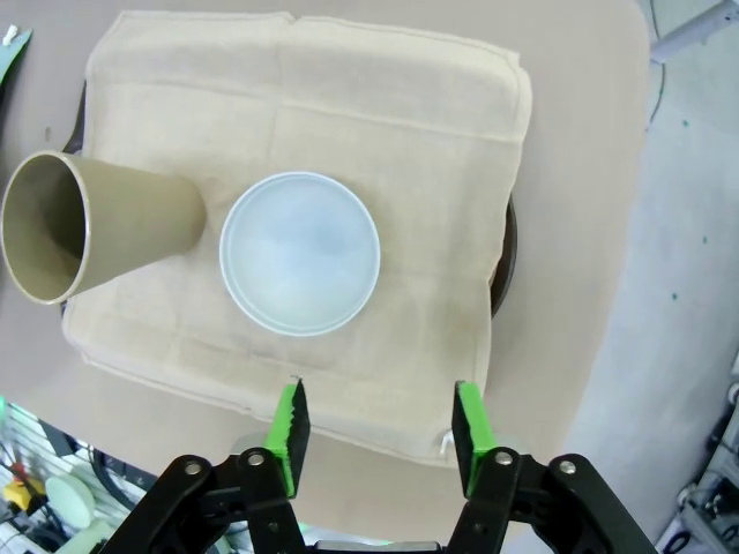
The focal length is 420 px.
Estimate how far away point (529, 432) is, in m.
0.340
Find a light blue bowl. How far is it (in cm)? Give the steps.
Position in the image: (298, 236)
Edges: (300, 172), (300, 335)
Size in pixels = 335 - 172 = 163 px
Actual size: about 13.2 cm
Depth = focal length * actual size / size in pixels = 420 * 13.2 / 163 = 34.0 cm
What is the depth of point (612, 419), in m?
1.105
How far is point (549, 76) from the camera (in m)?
0.281
